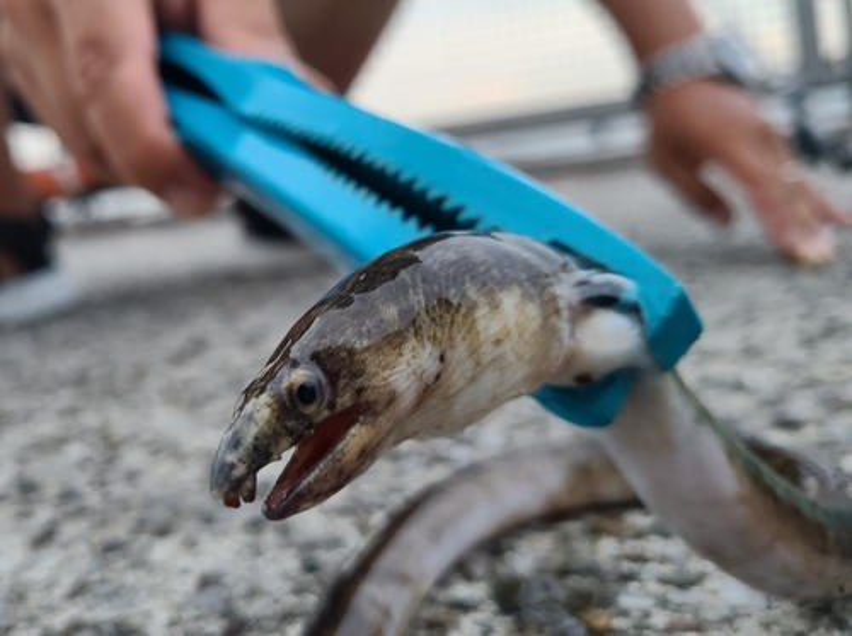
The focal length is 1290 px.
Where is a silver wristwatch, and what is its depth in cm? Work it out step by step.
Location: (699, 65)
Endpoints: (641, 74), (755, 57)
Size in pixels = sqrt((755 - 641)**2 + (74 - 57)**2) = 115 px
True size ~ 5.2 cm
Depth = focal length * true size / size in pixels = 1290 * 5.2 / 115 = 58.3 cm
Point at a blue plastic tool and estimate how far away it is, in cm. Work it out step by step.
Location: (391, 193)
Endpoints: (161, 65), (692, 341)
Size in pixels = sqrt((692 - 161)**2 + (341 - 65)**2) = 598 px
True size ~ 15.1 cm
Depth = focal length * true size / size in pixels = 1290 * 15.1 / 598 = 32.6 cm
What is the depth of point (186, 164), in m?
0.44
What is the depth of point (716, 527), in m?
0.26
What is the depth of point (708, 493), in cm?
26.0
